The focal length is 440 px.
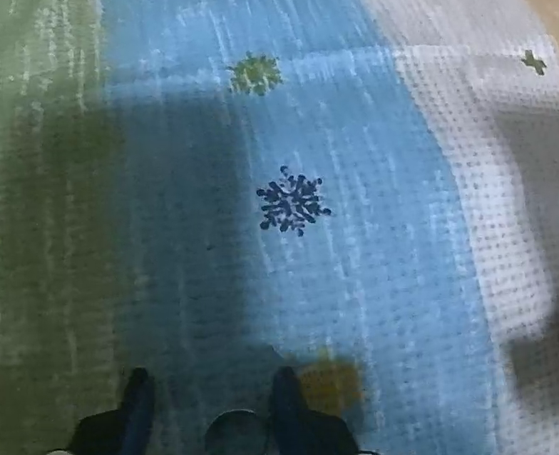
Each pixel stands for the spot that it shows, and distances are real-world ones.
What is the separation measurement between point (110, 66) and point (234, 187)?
0.074 m

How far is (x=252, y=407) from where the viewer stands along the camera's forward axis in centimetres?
11.9

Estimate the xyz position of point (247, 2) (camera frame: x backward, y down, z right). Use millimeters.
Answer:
(-178, -101, -11)

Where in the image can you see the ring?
(237,438)

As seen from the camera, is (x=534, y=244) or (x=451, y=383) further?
(x=534, y=244)

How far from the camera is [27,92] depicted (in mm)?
149

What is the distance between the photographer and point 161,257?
0.434 ft

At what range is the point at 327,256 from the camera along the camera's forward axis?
13.8 cm

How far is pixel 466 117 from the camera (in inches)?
6.50

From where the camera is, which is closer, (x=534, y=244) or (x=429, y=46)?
(x=534, y=244)

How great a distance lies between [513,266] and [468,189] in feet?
0.106

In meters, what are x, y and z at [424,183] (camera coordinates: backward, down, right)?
(-0.151, -0.016, 0.052)

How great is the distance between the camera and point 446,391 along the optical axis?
128mm

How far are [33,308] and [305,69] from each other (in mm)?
131

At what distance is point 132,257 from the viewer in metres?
0.131

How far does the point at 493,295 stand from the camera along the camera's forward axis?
140 mm

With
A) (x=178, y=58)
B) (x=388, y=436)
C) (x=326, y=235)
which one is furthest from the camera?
(x=178, y=58)

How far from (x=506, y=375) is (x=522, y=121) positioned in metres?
0.107
